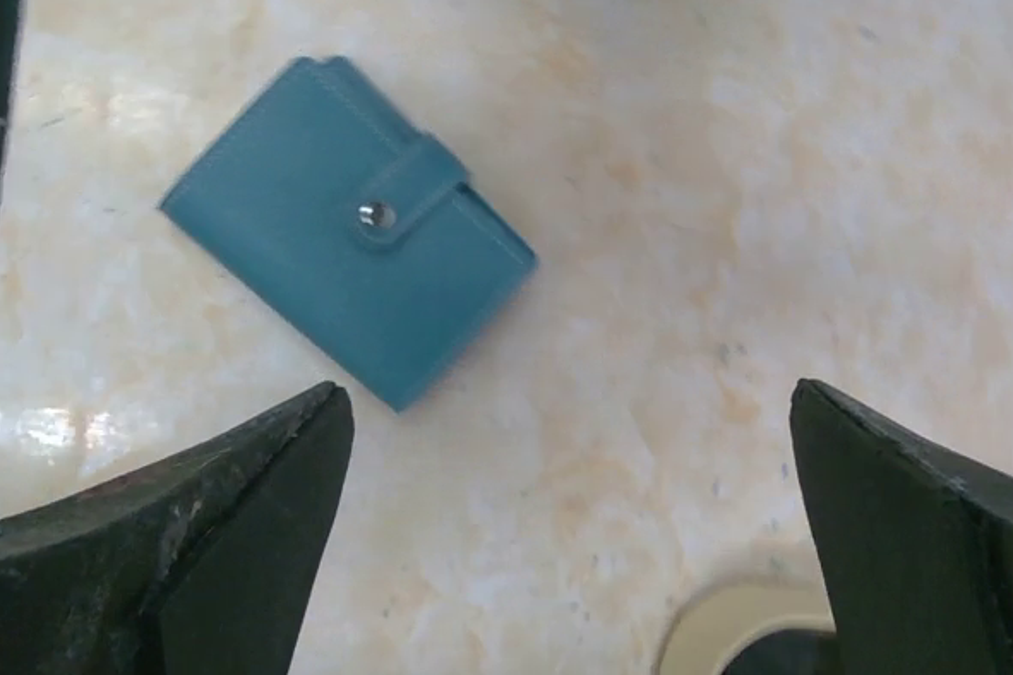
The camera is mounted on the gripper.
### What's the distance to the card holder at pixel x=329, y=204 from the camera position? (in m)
0.243 m

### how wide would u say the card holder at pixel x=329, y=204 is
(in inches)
4.1 in

